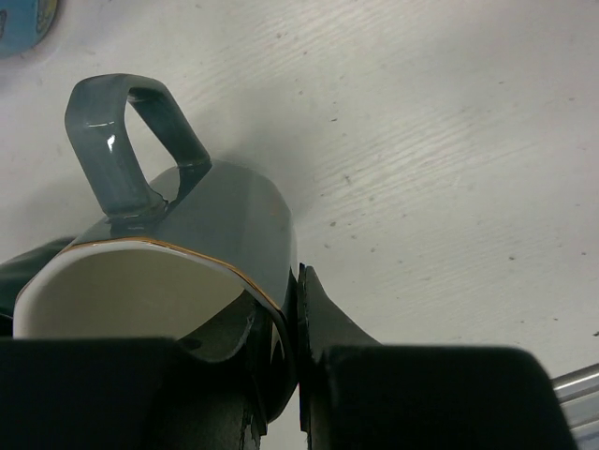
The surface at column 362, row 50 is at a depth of 198mm.
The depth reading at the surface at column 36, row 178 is 218mm.
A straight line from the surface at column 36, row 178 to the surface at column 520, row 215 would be 301mm long.
